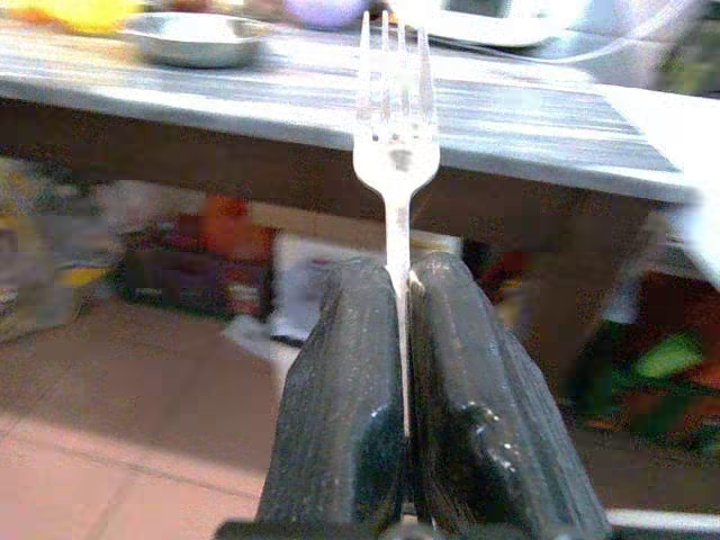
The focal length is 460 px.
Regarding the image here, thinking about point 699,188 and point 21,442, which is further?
point 21,442

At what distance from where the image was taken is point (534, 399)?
6.2 cm

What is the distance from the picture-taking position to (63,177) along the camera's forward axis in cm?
103.1

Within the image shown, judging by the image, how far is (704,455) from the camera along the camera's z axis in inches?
37.12

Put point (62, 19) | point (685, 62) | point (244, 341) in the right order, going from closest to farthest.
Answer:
point (62, 19) → point (685, 62) → point (244, 341)

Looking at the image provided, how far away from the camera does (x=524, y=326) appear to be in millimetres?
468

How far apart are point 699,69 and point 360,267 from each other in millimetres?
997

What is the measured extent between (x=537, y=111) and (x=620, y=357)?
2.106 ft

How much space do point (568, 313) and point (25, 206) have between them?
3.434 ft

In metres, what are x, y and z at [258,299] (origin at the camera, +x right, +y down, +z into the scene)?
(-0.245, 0.093, 1.133)

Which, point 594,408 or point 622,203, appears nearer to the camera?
point 622,203

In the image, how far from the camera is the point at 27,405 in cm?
93.8

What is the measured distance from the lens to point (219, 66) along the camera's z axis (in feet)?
1.48

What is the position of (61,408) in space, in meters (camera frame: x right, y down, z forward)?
(-0.610, 0.303, 0.938)

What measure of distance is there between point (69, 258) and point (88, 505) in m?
0.50

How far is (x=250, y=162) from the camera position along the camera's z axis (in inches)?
15.55

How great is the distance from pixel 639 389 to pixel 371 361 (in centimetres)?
99.5

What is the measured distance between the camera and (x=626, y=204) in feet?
1.16

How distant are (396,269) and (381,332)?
32 mm

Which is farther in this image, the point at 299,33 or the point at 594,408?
the point at 594,408

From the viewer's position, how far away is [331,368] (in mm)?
63

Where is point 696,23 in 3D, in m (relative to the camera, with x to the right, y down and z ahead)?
(0.601, -0.421, 0.801)

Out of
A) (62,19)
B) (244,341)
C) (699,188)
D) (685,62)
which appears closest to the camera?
(699,188)
